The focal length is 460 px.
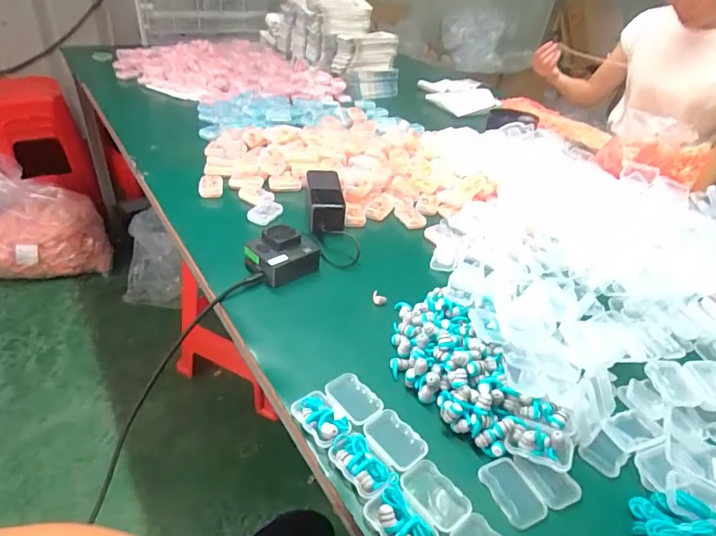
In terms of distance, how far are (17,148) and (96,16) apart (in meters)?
0.709

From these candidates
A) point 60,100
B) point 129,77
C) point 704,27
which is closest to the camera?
point 704,27

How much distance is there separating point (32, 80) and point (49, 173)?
14.56 inches

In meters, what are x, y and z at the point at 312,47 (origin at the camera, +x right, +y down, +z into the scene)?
(-0.128, -0.621, 1.291)

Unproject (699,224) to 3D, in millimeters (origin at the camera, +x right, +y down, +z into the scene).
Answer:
(532, -67, 714)

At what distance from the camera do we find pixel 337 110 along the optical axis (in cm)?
105.6

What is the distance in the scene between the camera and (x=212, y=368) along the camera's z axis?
4.444 feet

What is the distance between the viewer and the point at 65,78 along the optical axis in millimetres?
1829

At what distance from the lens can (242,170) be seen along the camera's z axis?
0.801m

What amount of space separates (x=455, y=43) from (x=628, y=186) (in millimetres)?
1835

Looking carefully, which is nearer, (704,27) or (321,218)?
(321,218)

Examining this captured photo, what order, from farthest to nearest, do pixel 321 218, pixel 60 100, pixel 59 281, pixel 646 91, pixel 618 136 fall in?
pixel 60 100, pixel 59 281, pixel 646 91, pixel 618 136, pixel 321 218

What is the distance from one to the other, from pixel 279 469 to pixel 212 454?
0.546 feet

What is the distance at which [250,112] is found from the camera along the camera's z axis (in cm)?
103.7

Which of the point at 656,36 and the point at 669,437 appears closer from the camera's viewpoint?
the point at 669,437

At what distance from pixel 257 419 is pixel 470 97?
42.45 inches

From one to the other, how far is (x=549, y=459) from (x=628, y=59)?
122.0 centimetres

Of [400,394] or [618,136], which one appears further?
[618,136]

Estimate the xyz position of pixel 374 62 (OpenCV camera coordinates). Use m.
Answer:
(0.043, -0.540, 1.205)

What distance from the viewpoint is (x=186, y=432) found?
115.1 cm

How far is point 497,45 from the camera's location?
2389 mm

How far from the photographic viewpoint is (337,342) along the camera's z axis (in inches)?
20.45

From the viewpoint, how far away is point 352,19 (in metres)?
1.262
